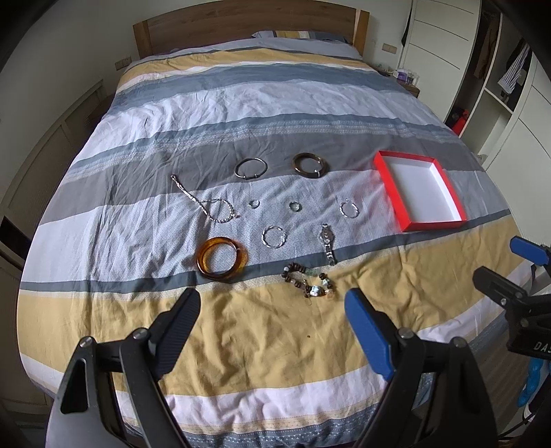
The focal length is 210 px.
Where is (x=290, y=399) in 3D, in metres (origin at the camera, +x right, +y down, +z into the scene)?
(0.024, 0.235, 0.229)

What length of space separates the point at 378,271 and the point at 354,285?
5.5 centimetres

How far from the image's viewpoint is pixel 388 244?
35.5cm

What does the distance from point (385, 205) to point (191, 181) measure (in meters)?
0.417

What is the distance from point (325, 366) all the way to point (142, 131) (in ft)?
2.565

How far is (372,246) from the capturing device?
35.1 centimetres

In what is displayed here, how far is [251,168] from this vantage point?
0.446 meters

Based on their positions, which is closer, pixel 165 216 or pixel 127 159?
pixel 165 216

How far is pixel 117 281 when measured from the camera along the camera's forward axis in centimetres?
30.0

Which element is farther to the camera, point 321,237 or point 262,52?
point 262,52

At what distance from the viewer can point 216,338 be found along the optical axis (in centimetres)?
26.7

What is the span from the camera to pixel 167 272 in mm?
319

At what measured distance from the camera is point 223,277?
318 mm

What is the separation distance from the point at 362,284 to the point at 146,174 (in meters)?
0.518

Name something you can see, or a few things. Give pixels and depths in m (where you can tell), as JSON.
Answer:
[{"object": "watch", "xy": [328, 243], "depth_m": 0.353}, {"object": "empty red box", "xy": [391, 179], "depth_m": 0.393}, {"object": "silver chain", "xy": [203, 203]}, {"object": "bed", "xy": [275, 103], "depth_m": 0.612}, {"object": "amber bangle", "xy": [222, 262]}, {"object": "beaded bracelet", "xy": [310, 281]}]

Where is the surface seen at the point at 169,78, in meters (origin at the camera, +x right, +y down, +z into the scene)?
(-0.562, -0.840, 0.825)

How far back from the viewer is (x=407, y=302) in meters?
0.291

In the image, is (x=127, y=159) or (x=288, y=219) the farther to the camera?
(x=127, y=159)
